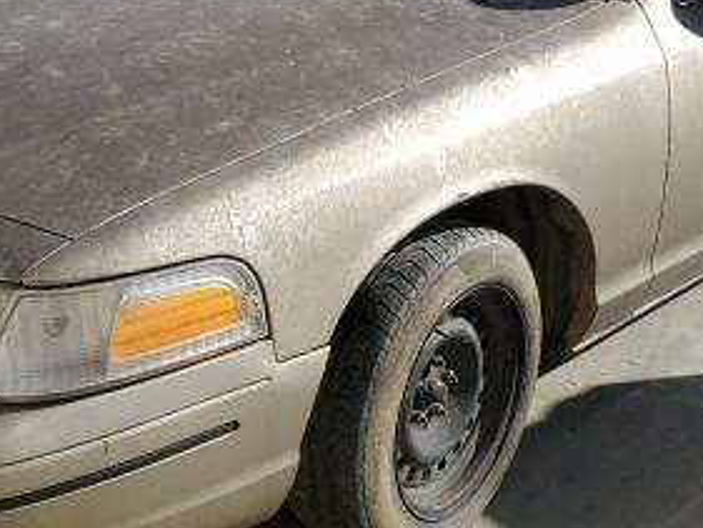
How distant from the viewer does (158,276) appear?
2123 mm

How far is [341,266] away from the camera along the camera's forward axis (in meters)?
2.36

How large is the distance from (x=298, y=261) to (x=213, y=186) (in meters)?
0.20

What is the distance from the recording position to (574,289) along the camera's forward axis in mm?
3029

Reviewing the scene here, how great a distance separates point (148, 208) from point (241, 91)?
457mm

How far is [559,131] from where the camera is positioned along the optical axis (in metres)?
2.78

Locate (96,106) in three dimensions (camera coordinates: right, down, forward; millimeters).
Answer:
(-475, -293, 2466)

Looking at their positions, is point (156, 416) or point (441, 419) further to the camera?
point (441, 419)

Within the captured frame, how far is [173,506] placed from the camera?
7.29 ft

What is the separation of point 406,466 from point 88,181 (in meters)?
0.94

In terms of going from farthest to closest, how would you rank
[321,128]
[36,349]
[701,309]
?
[701,309], [321,128], [36,349]

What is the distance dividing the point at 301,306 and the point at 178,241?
0.87ft

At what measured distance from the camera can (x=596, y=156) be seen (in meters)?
2.87

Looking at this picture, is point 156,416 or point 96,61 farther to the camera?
point 96,61

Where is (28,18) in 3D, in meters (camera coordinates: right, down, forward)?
(-0.73, -0.55, 2.97)

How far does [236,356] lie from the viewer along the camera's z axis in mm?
2206

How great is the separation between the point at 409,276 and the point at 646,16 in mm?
970

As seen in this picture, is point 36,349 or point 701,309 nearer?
point 36,349

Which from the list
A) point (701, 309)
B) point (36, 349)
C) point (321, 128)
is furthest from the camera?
point (701, 309)

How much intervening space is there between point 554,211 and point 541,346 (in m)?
0.37

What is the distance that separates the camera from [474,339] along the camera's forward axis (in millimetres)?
2795

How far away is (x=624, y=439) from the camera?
11.0 feet

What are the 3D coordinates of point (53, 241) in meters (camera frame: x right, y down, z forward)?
(-0.47, -0.04, 2.09)
